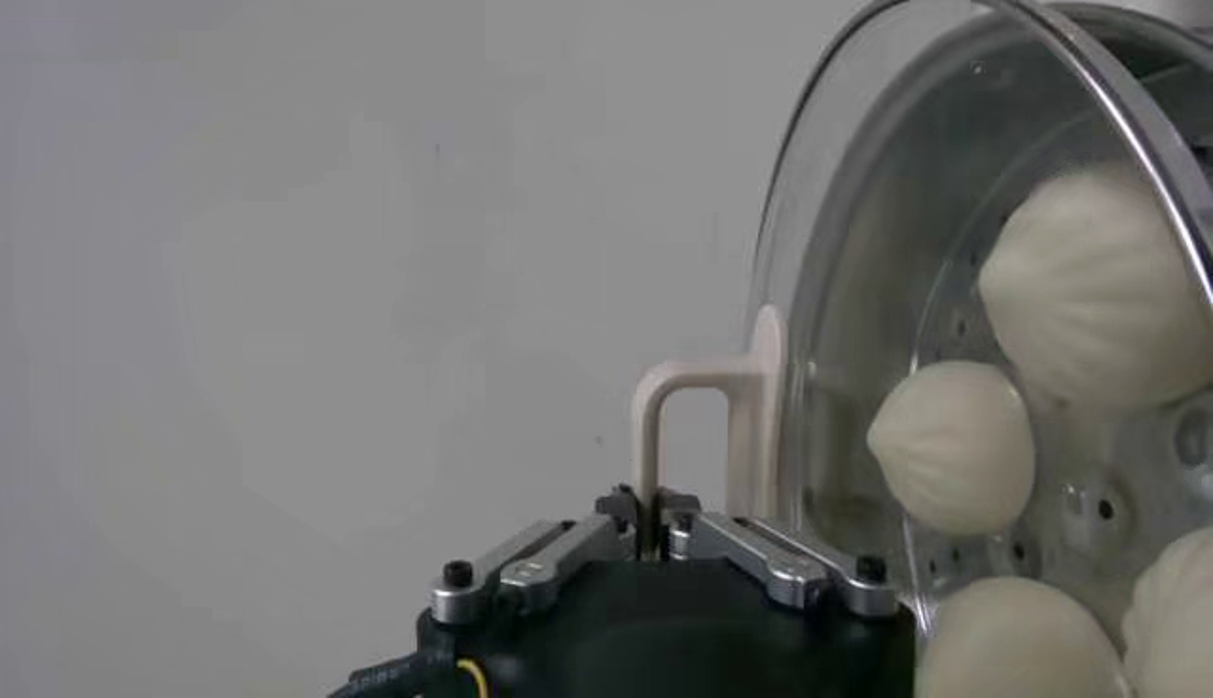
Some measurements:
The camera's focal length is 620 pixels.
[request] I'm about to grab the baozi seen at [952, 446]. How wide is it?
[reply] I'd say 6.2 centimeters.
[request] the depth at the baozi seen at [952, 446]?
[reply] It's roughly 25.0 centimeters from the lens.
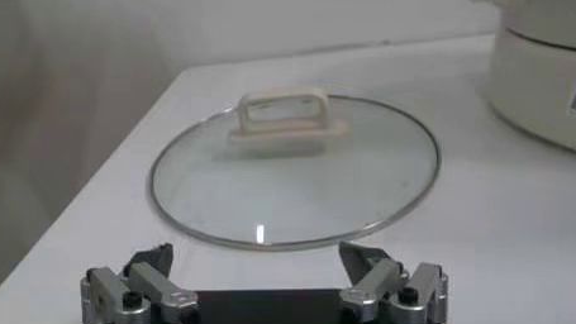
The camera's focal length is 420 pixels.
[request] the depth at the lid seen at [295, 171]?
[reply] It's roughly 39.3 centimeters from the lens.
